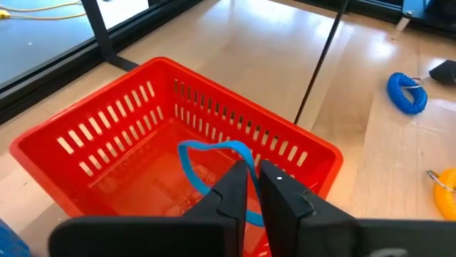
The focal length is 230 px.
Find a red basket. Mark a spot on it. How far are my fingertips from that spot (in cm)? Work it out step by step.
Where the fingertips would meet: at (251, 171), depth ≈ 11.0 cm
Red basket: at (97, 154), depth ≈ 16.4 cm
Forward = object depth − fingertip depth = 16.4 − 11.0 = 5.4 cm
Right of the fingertips ≈ -10.5 cm
Down from the fingertips ≈ -0.2 cm
Straight-line distance = √(forward² + right² + down²) = √(5.4² + (-10.5)² + (-0.2)²) = 11.8 cm
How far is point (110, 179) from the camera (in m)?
0.171
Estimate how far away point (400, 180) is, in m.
0.189
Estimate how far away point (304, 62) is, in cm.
28.9
